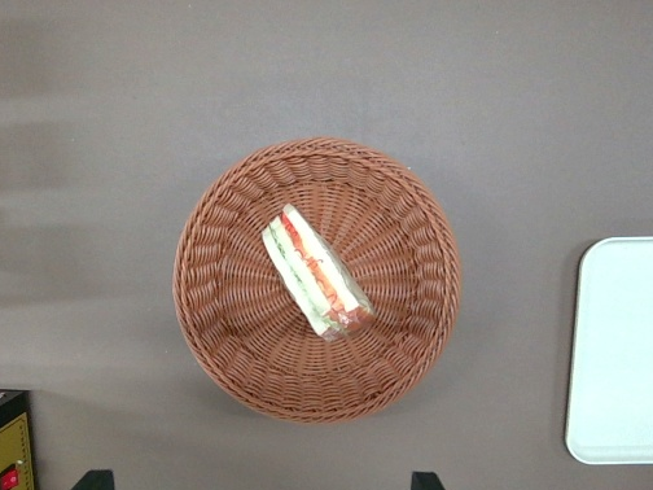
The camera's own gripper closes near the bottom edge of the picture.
Is the sandwich at a distance of less than 20 cm from the tips of the gripper fingers? Yes or no?
no
Estimate how far the basket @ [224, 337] sits to the left or right of the gripper tips. Reply in plain English.
For the fingers to line up with the basket, the hand should shift 7.4 cm left.
If the end effector travels 20 cm straight along where it's pointed, does it stop short of the basket? Yes or no?
yes
